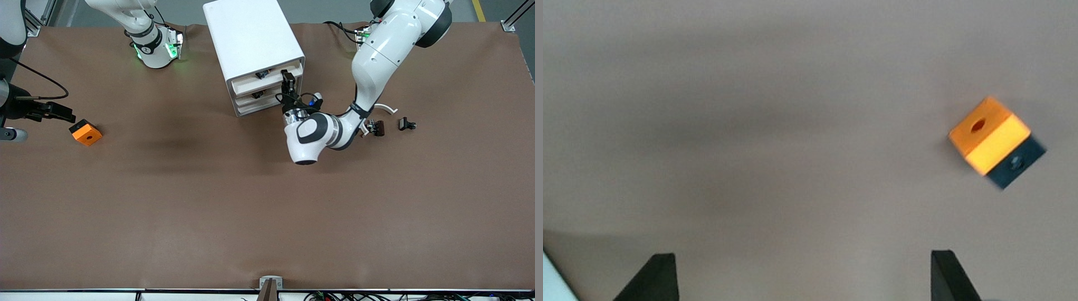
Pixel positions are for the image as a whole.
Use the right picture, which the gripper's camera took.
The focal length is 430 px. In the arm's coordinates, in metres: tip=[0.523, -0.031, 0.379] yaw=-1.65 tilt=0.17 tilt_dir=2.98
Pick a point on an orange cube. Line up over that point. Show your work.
Orange cube: pixel (992, 140)
Going straight down, the gripper lands at: (824, 63)
Error right in the image ≈ 0.188 m
Error up in the image ≈ -0.077 m
Image right, in the arm's axes = (cos(yaw), sin(yaw)) = (cos(-1.65), sin(-1.65)) = (-0.079, -0.997)
Image up, in the arm's axes = (-sin(yaw), cos(yaw)) = (0.997, -0.079)
Move = error right × image right + error up × image up = 0.188 × (-0.079, -0.997) + (-0.077) × (0.997, -0.079) = (-0.092, -0.181) m
New position = tip + move = (0.523, -0.031) + (-0.092, -0.181) = (0.431, -0.212) m
Length of the move = √((-0.092)² + (-0.181)²) = 0.203 m
Lined up before moving (within 0.02 m)? 0.203 ≥ 0.02, so no
